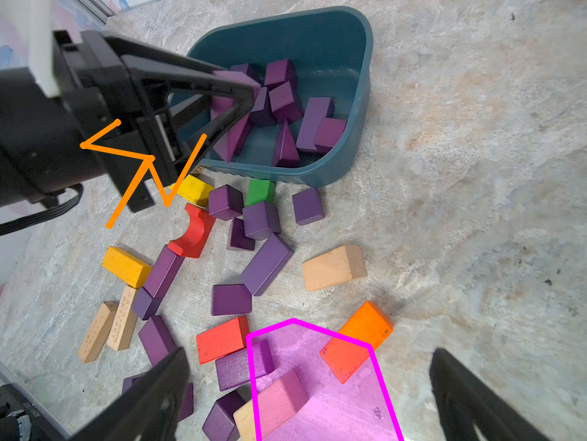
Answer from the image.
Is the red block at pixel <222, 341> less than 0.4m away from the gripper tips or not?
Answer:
yes
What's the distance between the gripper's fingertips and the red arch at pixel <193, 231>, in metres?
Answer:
0.284m
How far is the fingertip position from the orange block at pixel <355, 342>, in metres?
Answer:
0.133m
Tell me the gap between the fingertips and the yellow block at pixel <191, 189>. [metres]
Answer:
0.308m
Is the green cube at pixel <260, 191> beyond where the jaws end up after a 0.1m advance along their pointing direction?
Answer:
yes
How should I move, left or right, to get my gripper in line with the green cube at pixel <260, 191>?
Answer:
left
